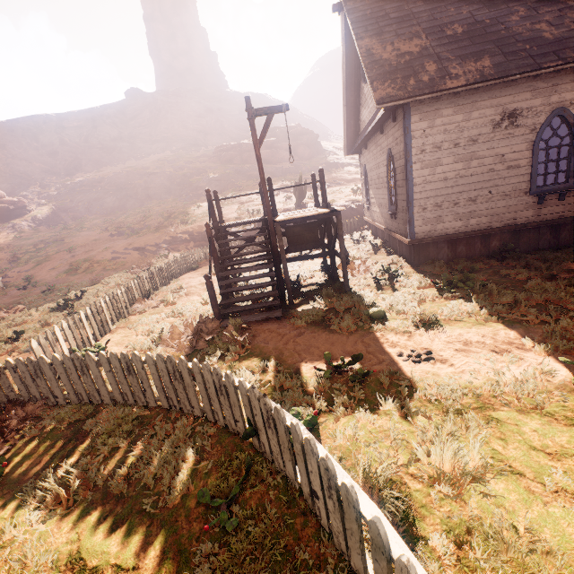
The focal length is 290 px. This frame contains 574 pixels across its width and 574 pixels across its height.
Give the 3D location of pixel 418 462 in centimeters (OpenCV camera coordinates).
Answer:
(140, 187, 307)

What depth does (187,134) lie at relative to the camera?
193 ft

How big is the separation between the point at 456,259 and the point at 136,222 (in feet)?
106

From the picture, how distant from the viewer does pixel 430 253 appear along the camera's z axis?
31.2 ft

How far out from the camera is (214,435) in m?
3.97

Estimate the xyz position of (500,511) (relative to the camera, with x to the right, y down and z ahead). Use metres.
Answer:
(1.85, 1.94, 2.48)

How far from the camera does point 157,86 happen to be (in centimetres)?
7356

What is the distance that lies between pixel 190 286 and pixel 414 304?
9.33 meters

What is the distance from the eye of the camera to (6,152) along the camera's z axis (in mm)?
49312

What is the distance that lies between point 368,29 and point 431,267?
8.40 m

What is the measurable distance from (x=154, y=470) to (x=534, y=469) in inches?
163

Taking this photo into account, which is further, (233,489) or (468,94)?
(468,94)

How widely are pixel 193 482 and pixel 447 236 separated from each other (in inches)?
367

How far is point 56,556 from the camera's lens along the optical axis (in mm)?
2766

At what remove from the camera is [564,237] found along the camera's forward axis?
29.3 feet

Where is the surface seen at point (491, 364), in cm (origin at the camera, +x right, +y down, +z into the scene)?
(299, 114, 420)

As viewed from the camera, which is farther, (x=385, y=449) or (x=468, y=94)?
(x=468, y=94)

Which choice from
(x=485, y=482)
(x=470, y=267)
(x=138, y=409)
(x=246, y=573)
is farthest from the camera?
(x=470, y=267)

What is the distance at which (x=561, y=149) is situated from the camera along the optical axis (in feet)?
54.0

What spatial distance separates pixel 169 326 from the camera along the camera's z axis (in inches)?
290

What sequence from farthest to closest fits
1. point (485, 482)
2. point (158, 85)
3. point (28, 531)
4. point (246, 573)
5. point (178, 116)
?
point (158, 85)
point (178, 116)
point (28, 531)
point (485, 482)
point (246, 573)

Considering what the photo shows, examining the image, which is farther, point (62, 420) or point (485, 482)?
point (62, 420)

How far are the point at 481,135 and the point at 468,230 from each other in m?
2.71
